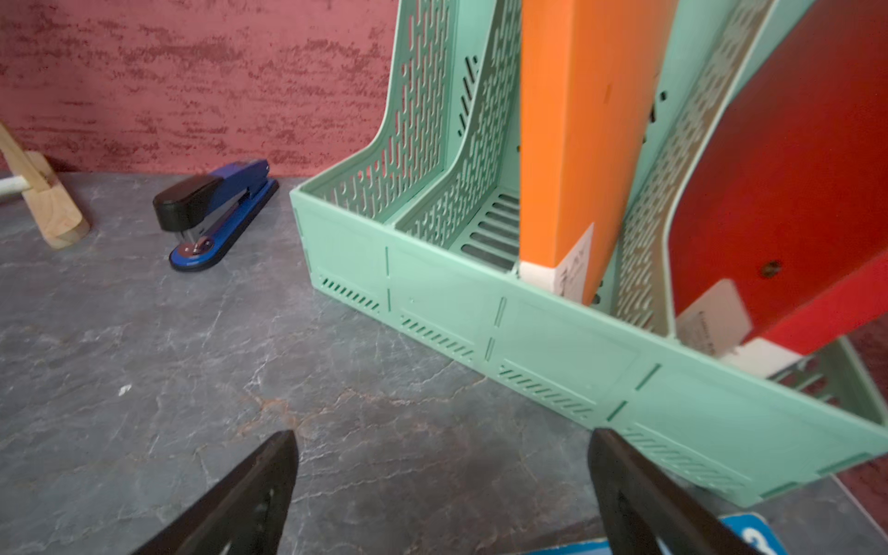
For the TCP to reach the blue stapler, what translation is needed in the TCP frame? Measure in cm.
left by 21.2 cm, up by 1.3 cm, forward by 21.8 cm
